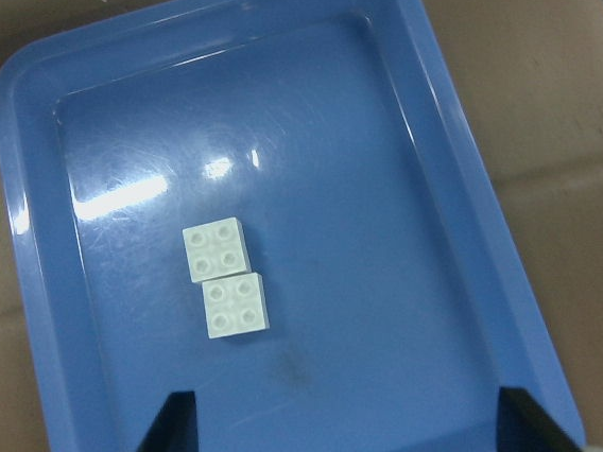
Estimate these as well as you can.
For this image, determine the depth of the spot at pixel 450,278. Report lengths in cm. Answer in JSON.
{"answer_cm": 28.8}
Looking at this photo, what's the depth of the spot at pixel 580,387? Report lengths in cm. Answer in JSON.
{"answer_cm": 27.3}
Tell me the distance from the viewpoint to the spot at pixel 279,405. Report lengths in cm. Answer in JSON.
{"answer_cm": 28.0}
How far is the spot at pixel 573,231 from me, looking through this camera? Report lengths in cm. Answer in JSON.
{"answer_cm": 29.0}
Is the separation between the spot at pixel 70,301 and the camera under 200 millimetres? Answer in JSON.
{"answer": false}
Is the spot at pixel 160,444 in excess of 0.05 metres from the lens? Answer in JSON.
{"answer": true}
